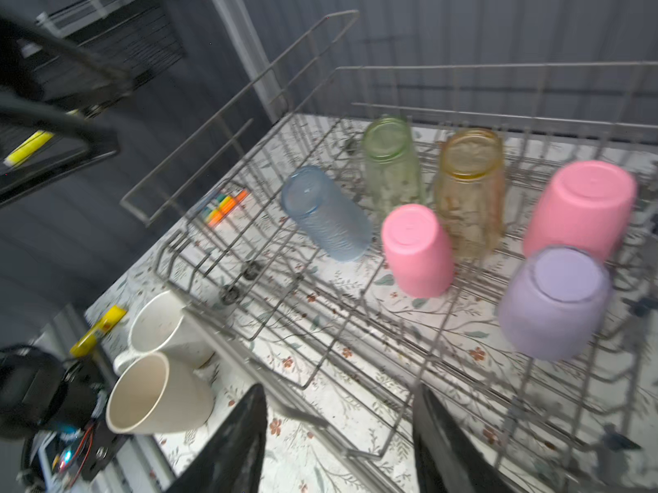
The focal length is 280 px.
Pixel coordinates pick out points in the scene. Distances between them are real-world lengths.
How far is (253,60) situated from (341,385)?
2.768 ft

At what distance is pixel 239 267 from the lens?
21.43 inches

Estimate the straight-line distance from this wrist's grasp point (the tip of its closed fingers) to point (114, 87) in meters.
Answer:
0.255

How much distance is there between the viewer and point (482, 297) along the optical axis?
361 millimetres

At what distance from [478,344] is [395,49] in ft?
1.793

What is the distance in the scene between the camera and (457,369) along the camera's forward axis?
1.063 ft

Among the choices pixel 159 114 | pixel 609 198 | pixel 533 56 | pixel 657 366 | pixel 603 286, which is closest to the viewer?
pixel 603 286

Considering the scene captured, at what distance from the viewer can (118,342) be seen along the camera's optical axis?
53.6 centimetres

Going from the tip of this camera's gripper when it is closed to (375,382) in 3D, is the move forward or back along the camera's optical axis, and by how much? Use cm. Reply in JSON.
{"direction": "forward", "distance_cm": 22.3}

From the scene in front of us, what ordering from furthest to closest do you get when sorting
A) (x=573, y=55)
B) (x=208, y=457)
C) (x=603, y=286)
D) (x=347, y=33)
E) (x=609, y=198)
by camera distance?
1. (x=347, y=33)
2. (x=573, y=55)
3. (x=609, y=198)
4. (x=603, y=286)
5. (x=208, y=457)

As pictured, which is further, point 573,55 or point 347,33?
point 347,33

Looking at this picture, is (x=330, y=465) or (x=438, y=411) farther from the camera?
(x=330, y=465)

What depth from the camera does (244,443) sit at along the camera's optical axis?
0.073 m

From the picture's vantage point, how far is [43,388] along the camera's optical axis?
38.2cm

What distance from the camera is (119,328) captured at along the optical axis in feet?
1.823

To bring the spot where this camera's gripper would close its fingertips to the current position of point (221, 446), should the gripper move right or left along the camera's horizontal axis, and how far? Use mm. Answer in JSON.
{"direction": "left", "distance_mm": 28}

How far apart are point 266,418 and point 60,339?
751mm

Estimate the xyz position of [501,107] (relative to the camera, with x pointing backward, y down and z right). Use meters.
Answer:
(-0.517, -0.252, 0.335)

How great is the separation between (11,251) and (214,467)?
0.782 metres

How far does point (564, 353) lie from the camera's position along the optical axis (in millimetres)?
245

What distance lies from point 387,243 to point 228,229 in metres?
0.437

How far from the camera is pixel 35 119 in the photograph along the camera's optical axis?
135mm

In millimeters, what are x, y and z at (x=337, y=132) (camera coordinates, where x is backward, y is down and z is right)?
(-709, -275, 22)

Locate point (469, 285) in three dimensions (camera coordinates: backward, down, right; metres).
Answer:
(-0.375, 0.050, 0.194)

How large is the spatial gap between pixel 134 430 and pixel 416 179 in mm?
423

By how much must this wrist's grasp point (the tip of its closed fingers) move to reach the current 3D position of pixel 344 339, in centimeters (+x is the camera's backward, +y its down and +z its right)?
(-29.8, 7.5, 1.9)

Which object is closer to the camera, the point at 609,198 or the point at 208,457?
the point at 208,457
